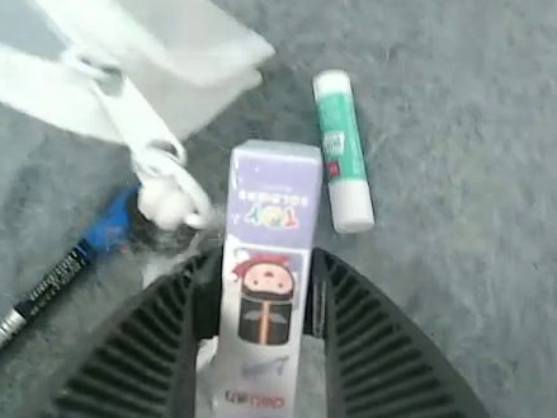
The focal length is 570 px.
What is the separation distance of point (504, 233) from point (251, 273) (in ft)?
0.69

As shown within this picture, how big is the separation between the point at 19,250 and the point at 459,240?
212mm

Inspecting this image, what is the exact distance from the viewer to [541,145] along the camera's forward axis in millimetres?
312

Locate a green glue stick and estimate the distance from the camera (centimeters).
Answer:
[341, 165], 28.2 centimeters

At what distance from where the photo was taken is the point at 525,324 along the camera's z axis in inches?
11.04

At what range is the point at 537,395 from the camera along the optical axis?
0.27 m

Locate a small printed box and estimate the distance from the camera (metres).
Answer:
[274, 201], 0.118 metres

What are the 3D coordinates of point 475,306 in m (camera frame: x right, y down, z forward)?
(0.096, 0.048, 0.281)

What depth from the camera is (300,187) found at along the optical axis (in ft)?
0.38

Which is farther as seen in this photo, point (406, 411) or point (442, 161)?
point (442, 161)

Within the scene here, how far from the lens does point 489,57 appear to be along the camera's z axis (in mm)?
325

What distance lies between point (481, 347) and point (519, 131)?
0.399 ft

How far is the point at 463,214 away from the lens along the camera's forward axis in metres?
0.29

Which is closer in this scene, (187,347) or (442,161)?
(187,347)

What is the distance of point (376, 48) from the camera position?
31.9 centimetres

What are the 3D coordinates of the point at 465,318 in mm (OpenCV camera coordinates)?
(90, 53, 278)

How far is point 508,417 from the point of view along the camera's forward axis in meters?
0.27

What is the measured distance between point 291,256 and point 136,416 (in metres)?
0.05
